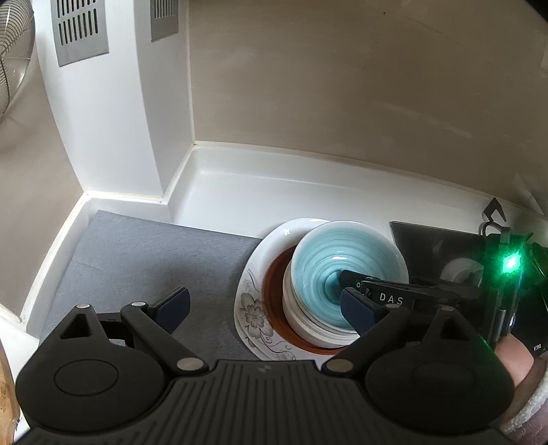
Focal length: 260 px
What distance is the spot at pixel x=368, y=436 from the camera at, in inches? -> around 1.3 inches
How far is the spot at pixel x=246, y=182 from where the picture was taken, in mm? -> around 444 millimetres
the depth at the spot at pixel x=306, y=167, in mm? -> around 436 millimetres
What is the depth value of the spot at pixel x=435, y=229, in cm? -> around 41.2 centimetres
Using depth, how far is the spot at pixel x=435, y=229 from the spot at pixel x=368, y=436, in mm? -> around 488 millimetres
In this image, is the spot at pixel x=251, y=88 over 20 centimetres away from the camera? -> yes
